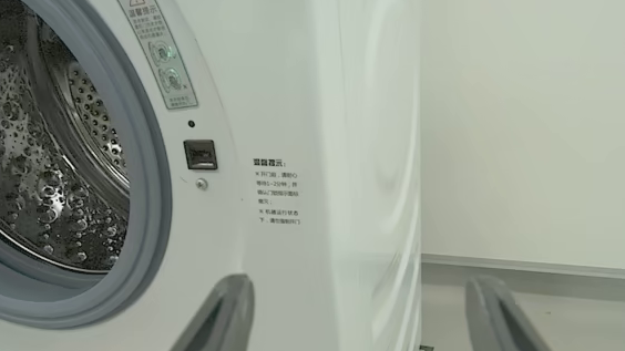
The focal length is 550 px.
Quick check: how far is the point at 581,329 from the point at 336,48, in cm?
80.3 cm
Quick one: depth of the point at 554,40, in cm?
84.6 cm
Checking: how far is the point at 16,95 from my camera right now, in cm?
75.6 cm
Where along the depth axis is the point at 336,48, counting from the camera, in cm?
36.2 cm
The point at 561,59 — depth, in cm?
85.1 cm
